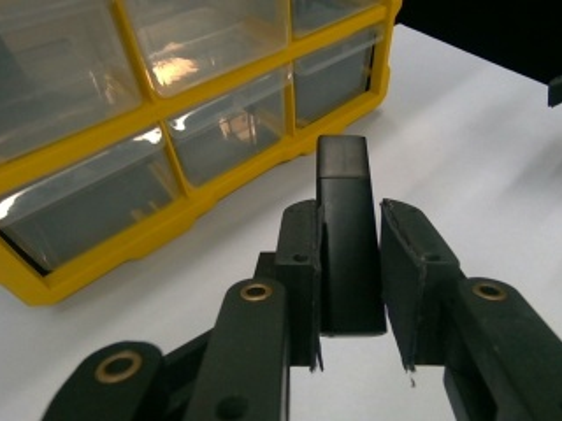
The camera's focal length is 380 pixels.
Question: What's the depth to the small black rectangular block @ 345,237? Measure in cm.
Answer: ~9.3 centimetres

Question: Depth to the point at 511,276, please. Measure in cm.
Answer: ~29.7 centimetres

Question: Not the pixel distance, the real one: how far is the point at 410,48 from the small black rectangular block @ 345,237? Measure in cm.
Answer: ~53.4 centimetres

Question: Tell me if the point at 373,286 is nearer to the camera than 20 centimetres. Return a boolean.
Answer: true

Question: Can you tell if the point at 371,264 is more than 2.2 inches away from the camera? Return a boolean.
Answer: true

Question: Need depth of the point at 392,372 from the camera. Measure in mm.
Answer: ~256 millimetres

